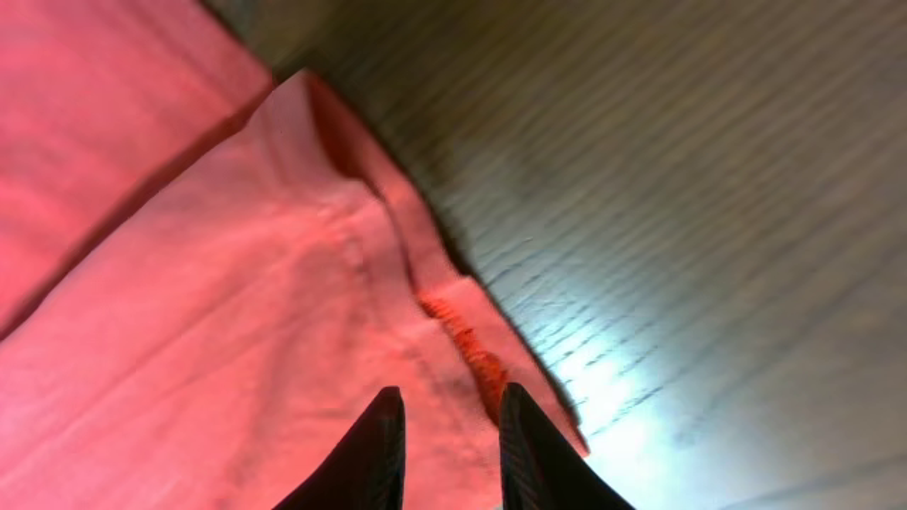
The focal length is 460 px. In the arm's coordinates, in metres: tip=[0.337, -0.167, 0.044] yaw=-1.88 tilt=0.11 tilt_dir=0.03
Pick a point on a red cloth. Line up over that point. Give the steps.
Red cloth: at (203, 354)
Where the gripper would land: (456, 311)
Error right in the picture ≈ -0.086 m
Error up in the picture ≈ -0.019 m
Picture right, in the arm's axes = (cos(yaw), sin(yaw)) = (cos(-1.88), sin(-1.88)) = (-0.304, -0.953)
Picture up, in the arm's axes = (-sin(yaw), cos(yaw)) = (0.953, -0.304)
Move = error right · picture right + error up · picture up = -0.086 · (-0.304, -0.953) + (-0.019) · (0.953, -0.304) = (0.008, 0.088) m
Goal = tip + move = (0.337, -0.167) + (0.008, 0.088) = (0.345, -0.079) m
Distance to move = √(0.008² + 0.088²) = 0.088 m
Lined up before moving (within 0.02 m)? 0.088 ≥ 0.02, so no
